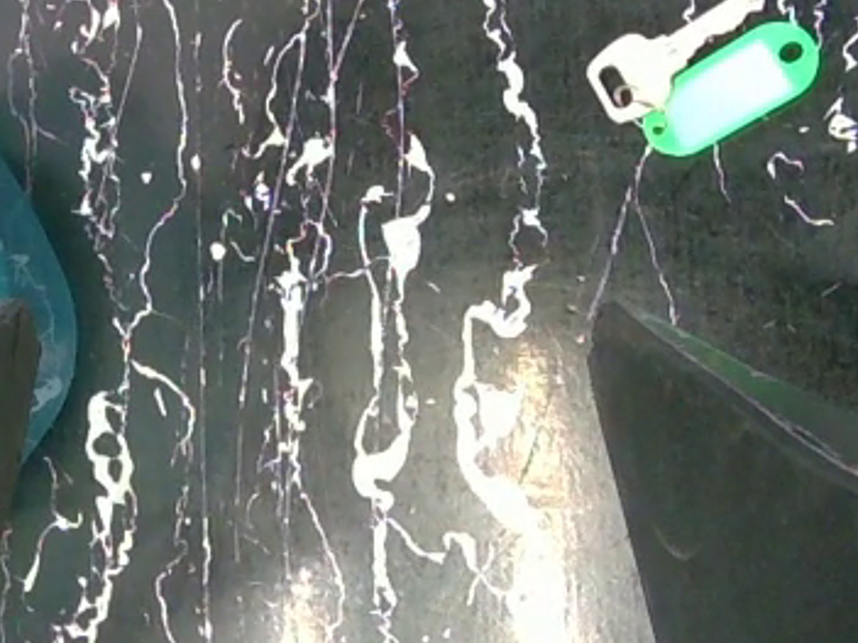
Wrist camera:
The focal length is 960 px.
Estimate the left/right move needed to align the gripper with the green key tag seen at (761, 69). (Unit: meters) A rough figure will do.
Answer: right 0.12 meters
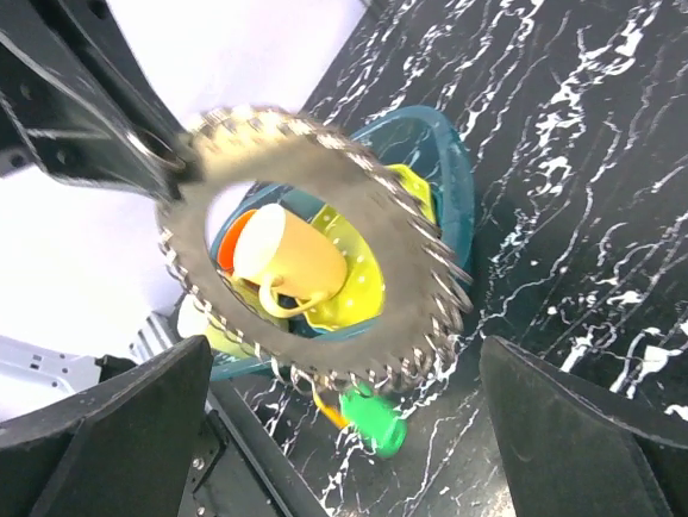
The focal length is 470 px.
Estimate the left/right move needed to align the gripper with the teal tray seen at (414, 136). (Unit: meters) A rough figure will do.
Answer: right 0.07 meters
